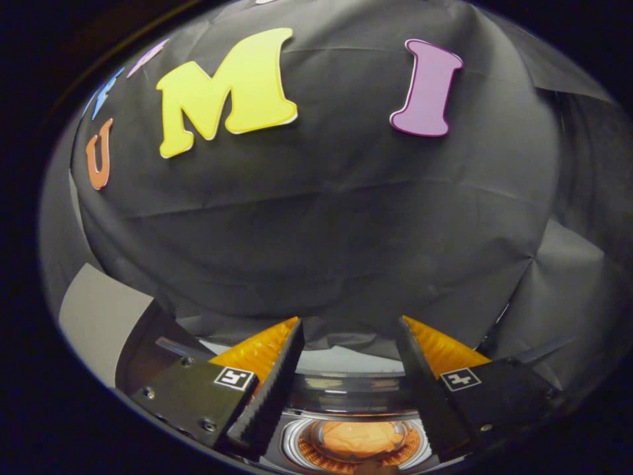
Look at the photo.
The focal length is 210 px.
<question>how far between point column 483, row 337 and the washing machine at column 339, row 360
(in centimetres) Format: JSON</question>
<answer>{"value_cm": 71.0}</answer>
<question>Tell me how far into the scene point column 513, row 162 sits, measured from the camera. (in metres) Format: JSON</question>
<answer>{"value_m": 0.275}</answer>
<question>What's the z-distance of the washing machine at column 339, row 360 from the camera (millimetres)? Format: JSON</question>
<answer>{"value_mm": 912}</answer>
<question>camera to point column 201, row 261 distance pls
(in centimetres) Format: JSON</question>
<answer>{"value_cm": 64.4}</answer>
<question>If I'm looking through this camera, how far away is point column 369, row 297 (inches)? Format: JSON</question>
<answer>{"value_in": 28.5}</answer>
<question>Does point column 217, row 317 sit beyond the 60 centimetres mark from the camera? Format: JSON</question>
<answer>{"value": true}</answer>
